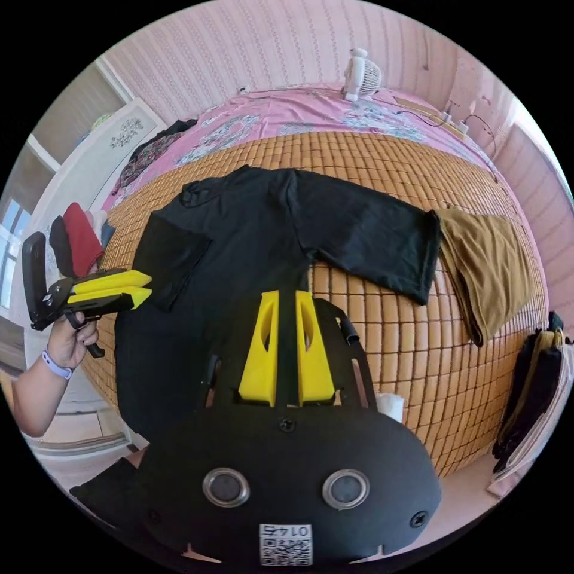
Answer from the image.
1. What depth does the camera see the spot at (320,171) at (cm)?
31.0 cm.
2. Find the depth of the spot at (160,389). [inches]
9.6 in.
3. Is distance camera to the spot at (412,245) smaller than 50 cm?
Yes.
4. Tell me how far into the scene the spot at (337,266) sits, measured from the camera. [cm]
24.4 cm.
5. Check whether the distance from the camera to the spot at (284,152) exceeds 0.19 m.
Yes.
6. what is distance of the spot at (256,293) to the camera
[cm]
25.8 cm.
